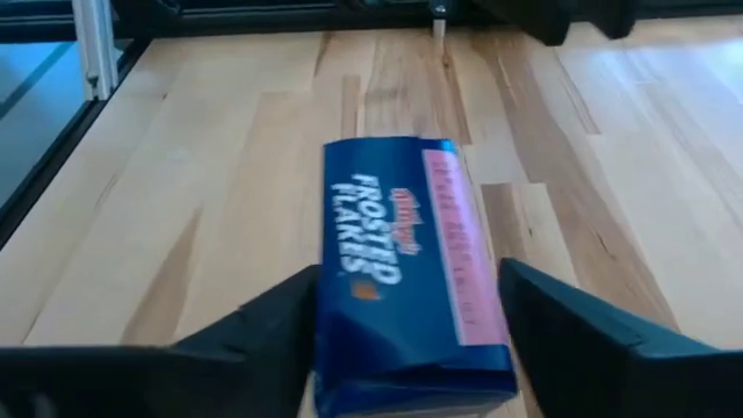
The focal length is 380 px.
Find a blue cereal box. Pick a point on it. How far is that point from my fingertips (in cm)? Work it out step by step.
Where the fingertips would meet: pixel (415, 273), depth ≈ 10.9 cm
Blue cereal box: pixel (413, 359), depth ≈ 7.1 cm
Forward = object depth - fingertip depth = 7.1 - 10.9 = -3.8 cm
Right of the fingertips ≈ -0.4 cm
Down from the fingertips ≈ 1.0 cm
Total distance = sqrt(forward^2 + right^2 + down^2) = sqrt((-3.8)^2 + (-0.4)^2 + 1.0^2) = 3.9 cm
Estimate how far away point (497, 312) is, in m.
0.078
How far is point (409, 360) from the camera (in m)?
0.071
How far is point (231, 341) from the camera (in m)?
0.061
